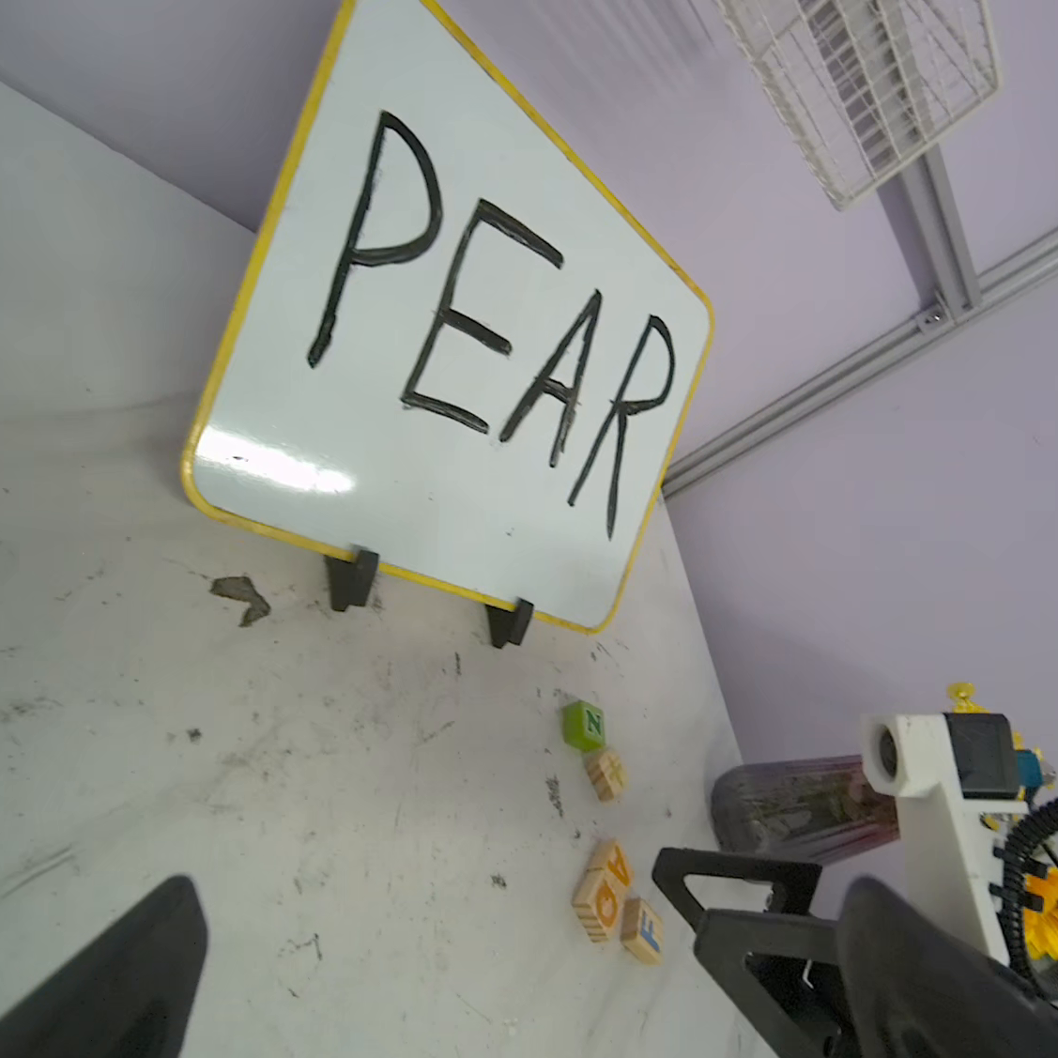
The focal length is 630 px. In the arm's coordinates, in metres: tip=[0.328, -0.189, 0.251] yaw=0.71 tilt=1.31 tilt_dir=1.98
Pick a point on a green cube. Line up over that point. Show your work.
Green cube: at (585, 725)
Spot straight below the gripper: (28, 1036)
Error right in the image: about 0.287 m
Error up in the image: about 0.203 m
Image right, in the arm's axes = (cos(yaw), sin(yaw)) = (cos(0.71), sin(0.71)) = (0.758, 0.652)
Image up, in the arm's axes = (-sin(yaw), cos(yaw)) = (-0.652, 0.758)
Move = error right * image right + error up * image up = 0.287 * (0.758, 0.652) + 0.203 * (-0.652, 0.758) = (0.085, 0.341) m
Target = tip + move = (0.328, -0.189) + (0.085, 0.341) = (0.413, 0.152) m
Distance to move = sqrt(0.085^2 + 0.341^2) = 0.351 m
Already lined up (within 0.02 m)? 0.351 >= 0.02, so no
